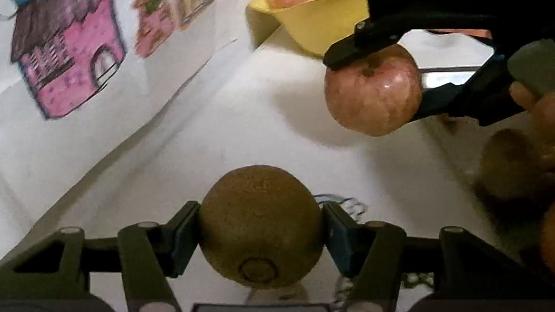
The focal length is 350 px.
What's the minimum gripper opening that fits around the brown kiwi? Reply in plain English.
The physical width of the brown kiwi comes out to 4.5 cm.
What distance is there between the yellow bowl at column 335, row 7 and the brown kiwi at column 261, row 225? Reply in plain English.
Measured point to point, the yellow bowl and the brown kiwi are 27.1 cm apart.
